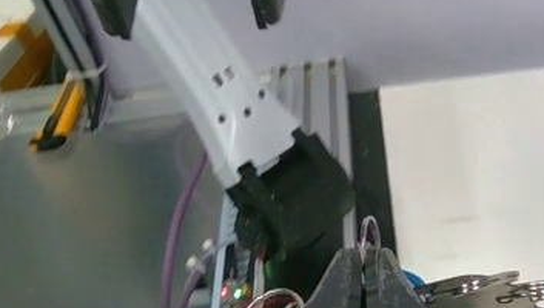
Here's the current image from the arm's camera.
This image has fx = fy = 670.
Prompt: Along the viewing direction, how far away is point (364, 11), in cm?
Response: Depth: 75.8 centimetres.

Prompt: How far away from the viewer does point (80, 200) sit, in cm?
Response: Maybe 72.6 centimetres.

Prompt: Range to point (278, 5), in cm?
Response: The camera is 14.2 centimetres from point (278, 5).

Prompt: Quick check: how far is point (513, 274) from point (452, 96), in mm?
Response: My estimate is 255 millimetres.

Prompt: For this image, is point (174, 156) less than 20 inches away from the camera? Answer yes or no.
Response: no

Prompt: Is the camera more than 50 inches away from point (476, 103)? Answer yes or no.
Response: no

